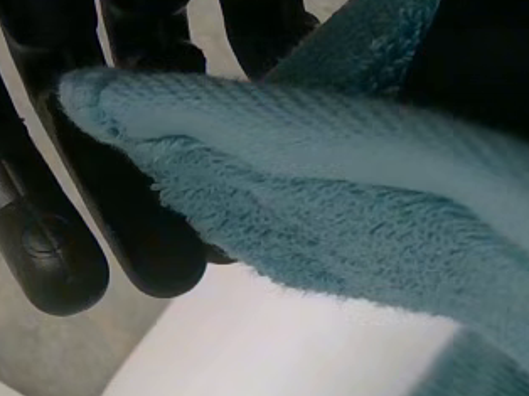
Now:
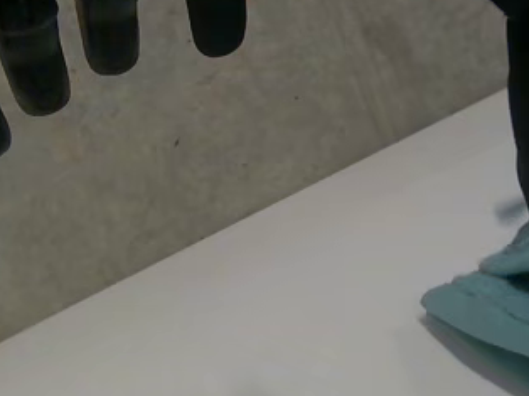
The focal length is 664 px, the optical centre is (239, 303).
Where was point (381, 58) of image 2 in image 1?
out of view
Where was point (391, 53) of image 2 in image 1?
out of view
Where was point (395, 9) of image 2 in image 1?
out of view
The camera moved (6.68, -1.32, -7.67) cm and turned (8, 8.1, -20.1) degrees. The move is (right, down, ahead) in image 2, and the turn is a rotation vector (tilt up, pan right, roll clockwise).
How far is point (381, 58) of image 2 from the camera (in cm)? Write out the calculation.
In image 1: out of view, so can't triangulate
Estimated depth ≈ 68.1 cm
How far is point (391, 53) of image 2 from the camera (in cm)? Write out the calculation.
In image 1: out of view, so can't triangulate
Estimated depth ≈ 68.1 cm
